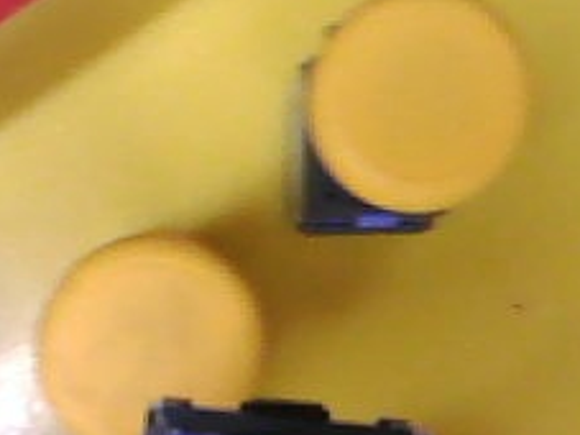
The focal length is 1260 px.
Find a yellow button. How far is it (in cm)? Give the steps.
Pixel: (420, 85)
Edges: (338, 180), (499, 19)
Span in pixels = √((499 − 338)² + (180 − 19)²) = 228 px
Actual span ≈ 3.9 cm
Distance from the camera = focal length × actual span / span in pixels = 1260 × 3.9 / 228 = 21.6 cm
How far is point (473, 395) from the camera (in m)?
0.289
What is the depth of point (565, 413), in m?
0.290
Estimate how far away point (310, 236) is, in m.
0.287
